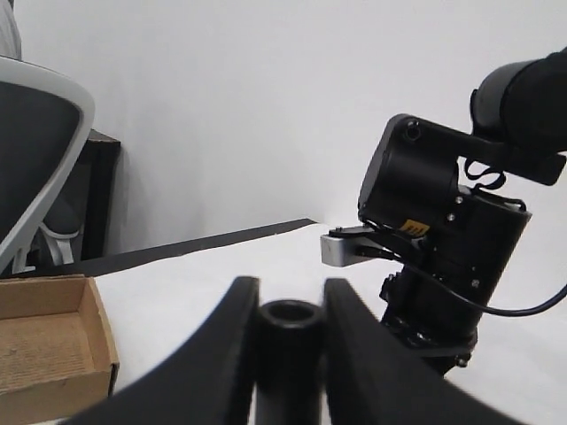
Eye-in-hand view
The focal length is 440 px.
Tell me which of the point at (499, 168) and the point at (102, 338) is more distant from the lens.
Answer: The more distant is the point at (102, 338).
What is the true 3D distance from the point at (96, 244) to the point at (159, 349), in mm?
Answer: Close to 1252 mm.
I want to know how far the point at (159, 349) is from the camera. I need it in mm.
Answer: About 442 mm from the camera.
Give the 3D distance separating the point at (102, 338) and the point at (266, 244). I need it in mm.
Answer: It comes to 412 mm.
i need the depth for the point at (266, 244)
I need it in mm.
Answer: Its depth is about 777 mm.
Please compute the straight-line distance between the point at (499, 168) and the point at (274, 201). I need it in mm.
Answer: Close to 779 mm.
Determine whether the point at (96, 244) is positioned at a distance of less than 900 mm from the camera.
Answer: No.
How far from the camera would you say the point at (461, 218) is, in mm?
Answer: 293 mm or so.
